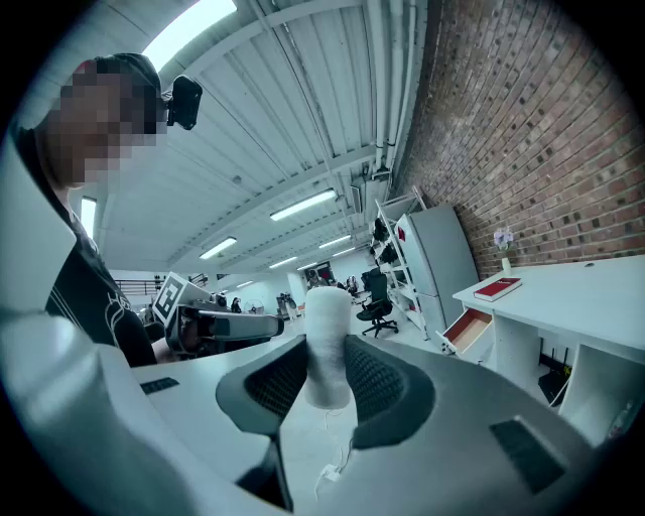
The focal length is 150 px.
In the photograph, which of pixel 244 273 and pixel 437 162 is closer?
pixel 437 162

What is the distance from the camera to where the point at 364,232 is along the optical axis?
463.5 centimetres

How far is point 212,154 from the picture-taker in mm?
1464

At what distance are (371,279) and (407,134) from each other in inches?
100.01

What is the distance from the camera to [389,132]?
1.506 metres

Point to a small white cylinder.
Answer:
(326, 343)

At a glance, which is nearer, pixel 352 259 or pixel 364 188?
pixel 364 188

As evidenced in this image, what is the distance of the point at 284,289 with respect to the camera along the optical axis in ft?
15.123

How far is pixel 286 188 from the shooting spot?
243.9 centimetres

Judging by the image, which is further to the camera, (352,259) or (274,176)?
(352,259)

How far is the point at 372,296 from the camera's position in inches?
114.12

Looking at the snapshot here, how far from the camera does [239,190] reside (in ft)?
7.577

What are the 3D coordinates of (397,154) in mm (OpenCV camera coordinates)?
(1253, -1783, 2068)

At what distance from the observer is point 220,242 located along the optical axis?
10.045 ft

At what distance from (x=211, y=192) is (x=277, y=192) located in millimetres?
1141

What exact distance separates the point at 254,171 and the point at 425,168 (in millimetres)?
2464

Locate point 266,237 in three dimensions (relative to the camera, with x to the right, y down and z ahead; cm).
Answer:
(-167.7, -73.6, 438.7)

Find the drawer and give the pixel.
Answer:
(465, 328)

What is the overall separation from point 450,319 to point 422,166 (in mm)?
1907
